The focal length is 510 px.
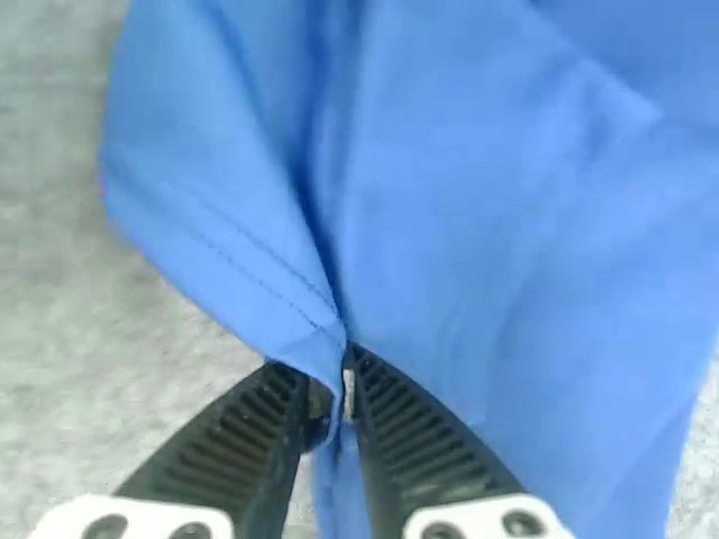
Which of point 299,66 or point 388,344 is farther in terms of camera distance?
point 388,344

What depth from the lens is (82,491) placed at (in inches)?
6.36

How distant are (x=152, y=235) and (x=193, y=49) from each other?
1.73 inches

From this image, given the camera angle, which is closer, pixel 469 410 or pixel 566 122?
pixel 566 122

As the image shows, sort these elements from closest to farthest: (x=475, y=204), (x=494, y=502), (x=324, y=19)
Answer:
(x=494, y=502) → (x=324, y=19) → (x=475, y=204)

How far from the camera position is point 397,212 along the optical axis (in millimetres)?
141

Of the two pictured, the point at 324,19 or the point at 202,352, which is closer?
the point at 324,19

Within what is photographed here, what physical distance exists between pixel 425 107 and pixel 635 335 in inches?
3.94

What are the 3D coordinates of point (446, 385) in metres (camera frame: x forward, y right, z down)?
(0.162, 0.024, 0.037)

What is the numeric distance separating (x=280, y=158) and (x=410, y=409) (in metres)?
0.069

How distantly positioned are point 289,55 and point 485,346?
102mm

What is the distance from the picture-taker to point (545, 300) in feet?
0.518

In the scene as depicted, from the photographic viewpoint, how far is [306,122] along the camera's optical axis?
13.2cm

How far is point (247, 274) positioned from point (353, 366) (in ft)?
0.114

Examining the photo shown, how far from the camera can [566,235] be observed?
153 mm

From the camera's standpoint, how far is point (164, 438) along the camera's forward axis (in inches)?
6.34

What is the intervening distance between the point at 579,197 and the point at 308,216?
7.9cm

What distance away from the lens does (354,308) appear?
0.144m

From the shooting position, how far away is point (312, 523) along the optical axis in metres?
0.182

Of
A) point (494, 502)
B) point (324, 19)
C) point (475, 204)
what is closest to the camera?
point (494, 502)

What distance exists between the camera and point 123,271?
0.462 feet

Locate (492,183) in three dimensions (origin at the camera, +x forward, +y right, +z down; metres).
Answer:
(0.145, 0.035, -0.025)

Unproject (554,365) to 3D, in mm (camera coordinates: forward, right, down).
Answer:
(164, 59, 31)
